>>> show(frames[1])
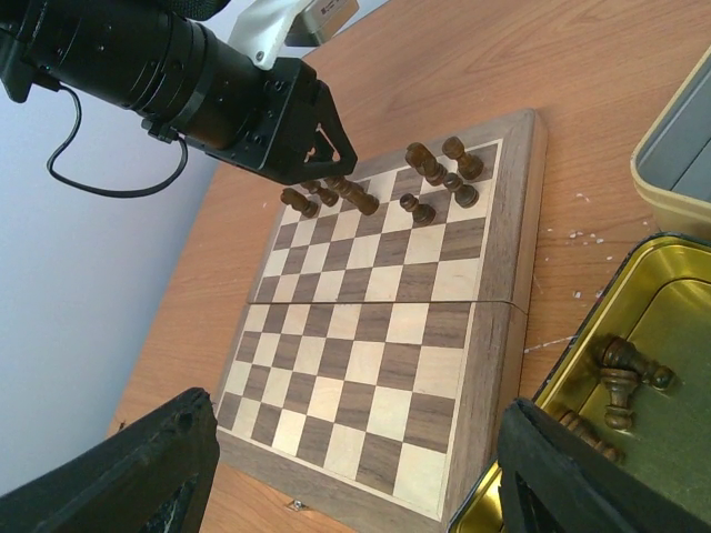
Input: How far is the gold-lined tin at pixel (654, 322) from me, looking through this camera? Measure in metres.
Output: 0.214 m
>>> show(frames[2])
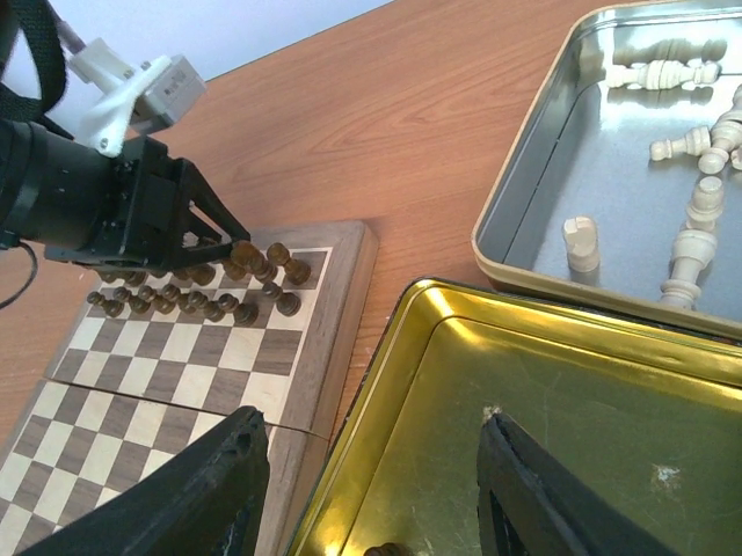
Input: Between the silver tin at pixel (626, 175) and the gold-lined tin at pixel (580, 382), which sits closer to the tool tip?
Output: The gold-lined tin
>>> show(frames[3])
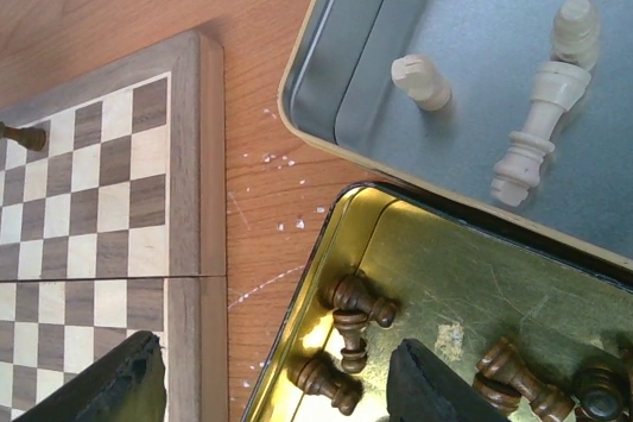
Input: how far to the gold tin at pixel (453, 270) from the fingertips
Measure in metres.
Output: 0.125 m
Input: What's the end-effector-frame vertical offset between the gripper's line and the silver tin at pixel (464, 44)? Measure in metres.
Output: 0.037 m up
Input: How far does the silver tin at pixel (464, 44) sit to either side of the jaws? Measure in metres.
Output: 0.082 m right
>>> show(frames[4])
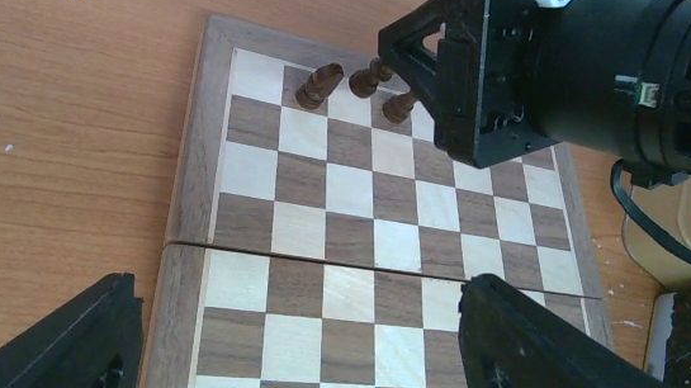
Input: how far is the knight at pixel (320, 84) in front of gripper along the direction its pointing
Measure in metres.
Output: 0.197 m
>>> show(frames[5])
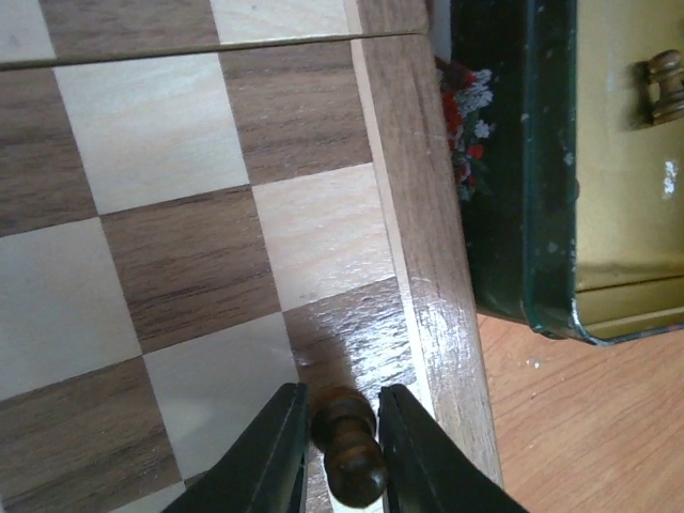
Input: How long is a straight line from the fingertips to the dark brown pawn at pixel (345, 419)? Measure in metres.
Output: 0.003 m
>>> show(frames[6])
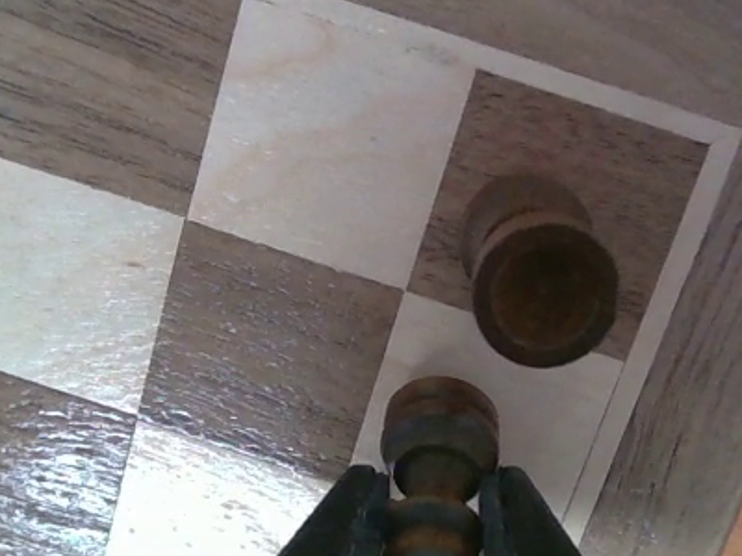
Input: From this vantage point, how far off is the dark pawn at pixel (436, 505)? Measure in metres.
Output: 0.082 m
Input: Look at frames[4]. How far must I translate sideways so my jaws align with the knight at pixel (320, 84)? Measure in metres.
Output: 0.010 m right
